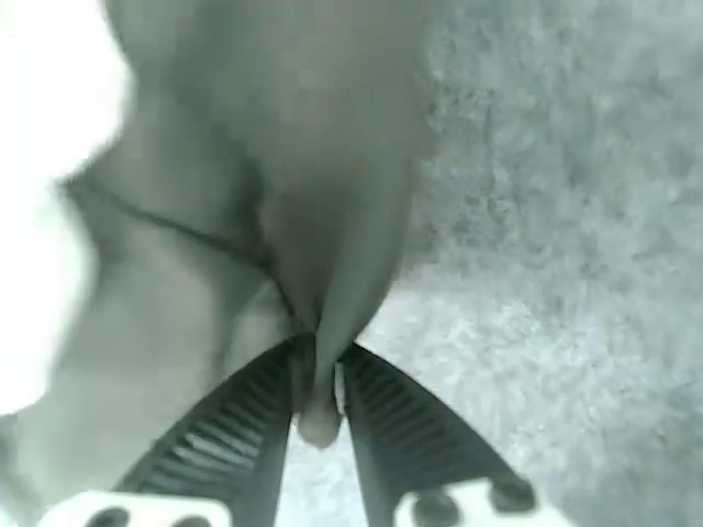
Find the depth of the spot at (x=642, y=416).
146 mm.
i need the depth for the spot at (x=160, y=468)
84 mm.
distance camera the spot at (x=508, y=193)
130 mm.
